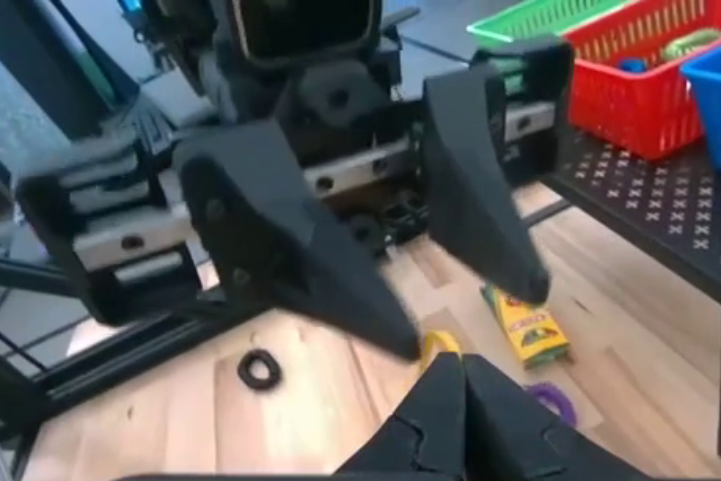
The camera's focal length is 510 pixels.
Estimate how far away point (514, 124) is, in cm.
19.0
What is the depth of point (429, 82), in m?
0.155
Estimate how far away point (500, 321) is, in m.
0.416
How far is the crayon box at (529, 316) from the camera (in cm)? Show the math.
Actual size ≈ 4.0 cm
Endpoints: (502, 332), (546, 308)
Size in the image = √((546 − 502)² + (332 − 308)²) = 50 px
Distance = focal length × actual size ÷ size in the image = 510 × 4.0 ÷ 50 = 40.8 cm
